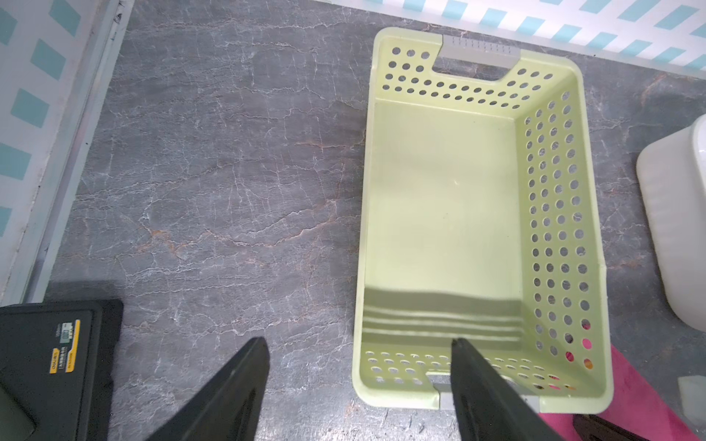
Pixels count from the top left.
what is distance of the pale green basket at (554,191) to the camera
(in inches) Depth: 10.2 inches.
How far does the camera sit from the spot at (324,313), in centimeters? It's roughly 25.9 centimeters from the lens.
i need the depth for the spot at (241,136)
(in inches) Close to 11.1 inches.
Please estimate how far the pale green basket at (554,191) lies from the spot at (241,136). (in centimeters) Somewhere around 34.5 centimeters.
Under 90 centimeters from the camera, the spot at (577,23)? Yes.
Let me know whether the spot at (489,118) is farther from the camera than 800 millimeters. No.
